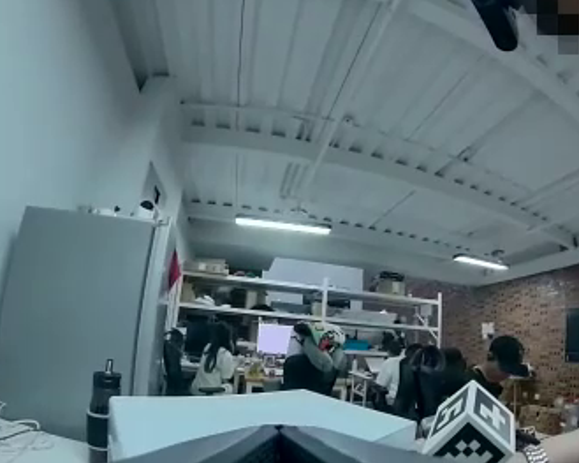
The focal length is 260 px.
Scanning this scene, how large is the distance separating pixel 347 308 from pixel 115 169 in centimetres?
360.5

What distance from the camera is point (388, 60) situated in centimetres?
170.5

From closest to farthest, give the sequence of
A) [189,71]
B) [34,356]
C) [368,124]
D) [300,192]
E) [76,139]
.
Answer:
1. [34,356]
2. [76,139]
3. [189,71]
4. [368,124]
5. [300,192]

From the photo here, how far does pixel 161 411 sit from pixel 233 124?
96.98 inches

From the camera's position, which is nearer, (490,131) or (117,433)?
(117,433)

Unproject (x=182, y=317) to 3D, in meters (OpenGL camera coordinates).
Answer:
(-1.517, -1.167, -3.413)

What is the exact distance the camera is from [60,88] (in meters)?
0.934

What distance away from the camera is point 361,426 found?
33.8 centimetres

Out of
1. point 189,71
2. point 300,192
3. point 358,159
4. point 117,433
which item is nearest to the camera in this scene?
point 117,433

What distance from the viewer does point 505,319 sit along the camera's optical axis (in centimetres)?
383.2

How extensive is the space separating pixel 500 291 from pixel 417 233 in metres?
2.058

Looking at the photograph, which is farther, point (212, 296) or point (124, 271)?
point (212, 296)

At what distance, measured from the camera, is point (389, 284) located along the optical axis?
3784 mm

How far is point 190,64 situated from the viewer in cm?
181.9

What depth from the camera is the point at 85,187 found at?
4.098ft

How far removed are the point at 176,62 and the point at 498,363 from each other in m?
2.813

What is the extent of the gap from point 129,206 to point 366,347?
3.414 m

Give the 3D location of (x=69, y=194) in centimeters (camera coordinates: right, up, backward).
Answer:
(-106.9, 23.8, -110.8)

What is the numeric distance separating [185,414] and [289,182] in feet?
10.020

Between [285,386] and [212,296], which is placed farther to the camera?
[212,296]

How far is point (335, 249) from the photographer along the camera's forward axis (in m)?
4.230

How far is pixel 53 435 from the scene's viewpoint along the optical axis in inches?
18.37

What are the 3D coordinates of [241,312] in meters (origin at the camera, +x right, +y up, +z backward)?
(-0.623, -1.044, -3.318)
